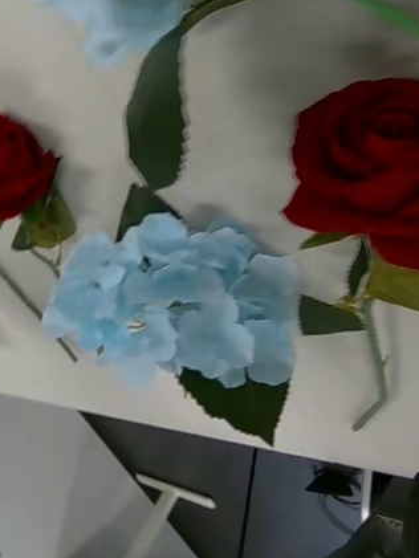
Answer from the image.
Tell me how far into the scene the spot at pixel (328, 174) sits, measured from the camera. Answer: Its depth is about 22.7 centimeters.
What's the camera depth reading for the spot at pixel (88, 97)? Answer: Looks like 33.3 centimeters.
Camera-wise, the spot at pixel (39, 329) or the spot at pixel (336, 289), which is closer? Answer: It's the spot at pixel (336, 289).
Between the spot at pixel (370, 218) and the spot at pixel (285, 438), which is at greater depth? Answer: That's the spot at pixel (285, 438).
Tell me the distance from the viewpoint to the spot at pixel (147, 228). Answer: Depth: 33.5 centimeters.
